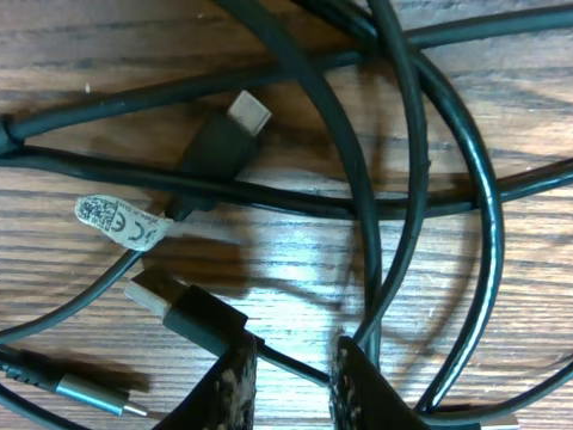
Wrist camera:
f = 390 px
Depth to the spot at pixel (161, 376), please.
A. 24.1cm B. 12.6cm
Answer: B
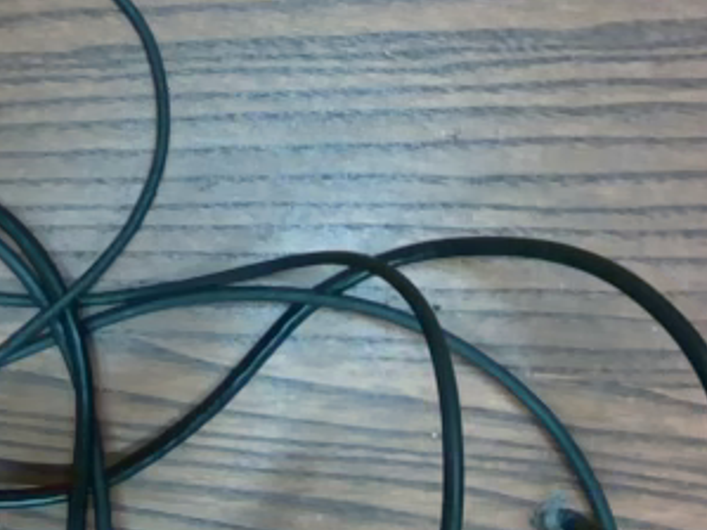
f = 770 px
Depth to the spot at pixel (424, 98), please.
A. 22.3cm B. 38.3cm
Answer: A
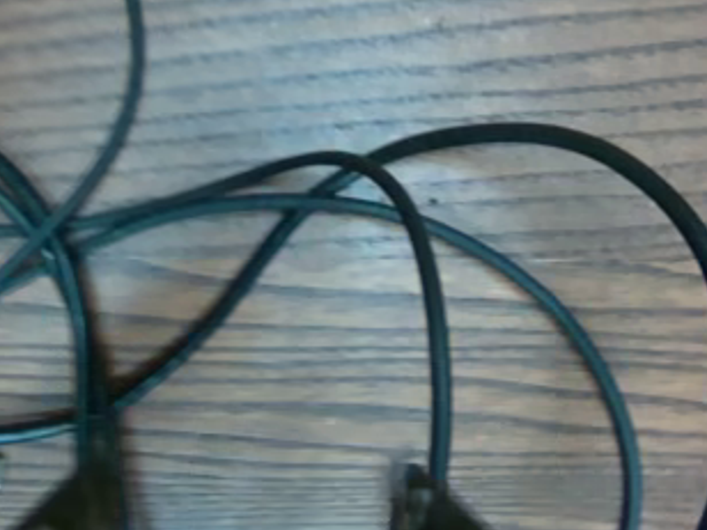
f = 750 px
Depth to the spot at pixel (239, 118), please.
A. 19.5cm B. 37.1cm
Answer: A
